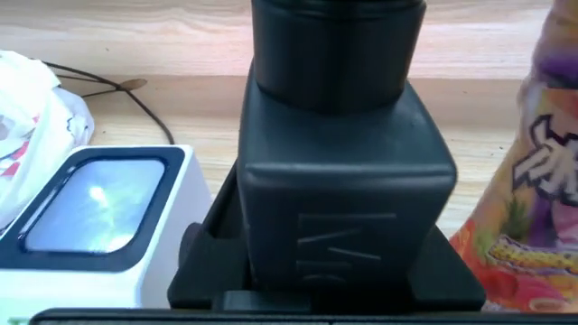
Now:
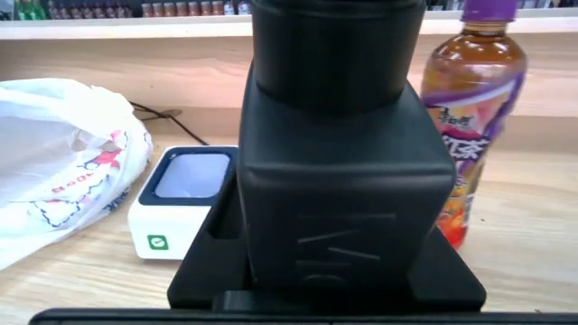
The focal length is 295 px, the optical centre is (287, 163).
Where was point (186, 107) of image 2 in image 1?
[152, 77]
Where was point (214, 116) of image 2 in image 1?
[185, 87]
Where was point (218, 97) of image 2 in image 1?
[191, 63]
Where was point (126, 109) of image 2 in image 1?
[47, 83]
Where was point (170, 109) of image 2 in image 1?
[131, 79]
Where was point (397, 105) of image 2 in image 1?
on the gripper
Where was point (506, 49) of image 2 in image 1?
out of view
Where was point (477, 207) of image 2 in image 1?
hidden
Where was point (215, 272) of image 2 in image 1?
on the gripper
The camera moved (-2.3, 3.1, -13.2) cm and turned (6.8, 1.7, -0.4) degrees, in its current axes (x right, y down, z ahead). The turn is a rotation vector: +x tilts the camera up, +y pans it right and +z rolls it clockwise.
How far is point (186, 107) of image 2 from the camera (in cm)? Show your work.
Match in image 1: (152, 77)
Lens distortion: small
With the camera's turn undone = (152, 77) rotated by (-6.8, -1.7, 0.4) degrees = (146, 112)
Disparity in x = 146 - 186 = -40 px
Pixels from centre = 146 - 287 = -141 px
Depth = (focal length * move right - pixels from centre * move ahead) / disparity = (295 * (-2.3) - (-141) * (-13.2)) / (-40) = (-678.5 - 1861.2) / (-40) = -2539.7 / (-40) = 63.5 cm
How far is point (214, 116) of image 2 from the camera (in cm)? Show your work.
Match in image 1: (185, 87)
Lens distortion: small
With the camera's turn undone = (185, 87) rotated by (-6.8, -1.7, 0.4) degrees = (178, 122)
Disparity in x = 178 - 214 = -36 px
Pixels from centre = 178 - 287 = -109 px
Depth = (focal length * move right - pixels from centre * move ahead) / disparity = (295 * (-2.3) - (-109) * (-13.2)) / (-36) = (-678.5 - 1438.8) / (-36) = -2117.3 / (-36) = 58.8 cm
